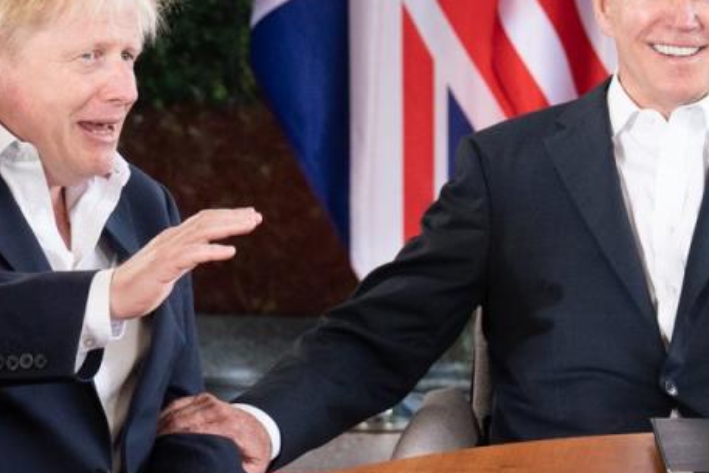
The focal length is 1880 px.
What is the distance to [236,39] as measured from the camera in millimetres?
6293

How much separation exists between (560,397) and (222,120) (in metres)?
3.93

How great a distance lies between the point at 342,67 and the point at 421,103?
0.73 ft

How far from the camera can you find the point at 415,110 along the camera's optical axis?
15.9ft

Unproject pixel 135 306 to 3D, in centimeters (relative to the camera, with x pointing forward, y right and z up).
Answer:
(181, -21, -7)

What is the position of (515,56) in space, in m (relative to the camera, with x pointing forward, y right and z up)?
(4.76, 0.40, 0.45)

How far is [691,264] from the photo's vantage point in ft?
8.30

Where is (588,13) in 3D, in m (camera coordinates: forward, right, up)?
(4.82, 0.59, 0.57)

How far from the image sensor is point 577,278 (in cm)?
254

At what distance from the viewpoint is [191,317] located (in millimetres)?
2296

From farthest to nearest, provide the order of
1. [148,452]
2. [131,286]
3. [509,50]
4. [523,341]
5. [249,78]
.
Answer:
[249,78]
[509,50]
[523,341]
[148,452]
[131,286]

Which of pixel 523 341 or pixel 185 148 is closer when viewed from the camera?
pixel 523 341

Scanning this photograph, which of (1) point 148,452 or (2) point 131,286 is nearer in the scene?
(2) point 131,286

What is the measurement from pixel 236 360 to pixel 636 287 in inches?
158

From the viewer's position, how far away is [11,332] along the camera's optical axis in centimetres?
181

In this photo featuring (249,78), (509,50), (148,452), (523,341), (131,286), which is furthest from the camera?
(249,78)

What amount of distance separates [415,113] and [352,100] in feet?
0.54

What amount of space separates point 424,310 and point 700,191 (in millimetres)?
422

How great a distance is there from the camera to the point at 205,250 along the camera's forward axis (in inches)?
69.7

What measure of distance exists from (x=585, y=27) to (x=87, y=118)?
2.90 metres

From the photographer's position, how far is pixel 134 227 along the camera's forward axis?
2197 mm

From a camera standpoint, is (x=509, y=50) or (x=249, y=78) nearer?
(x=509, y=50)

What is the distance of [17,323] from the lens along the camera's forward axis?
181cm
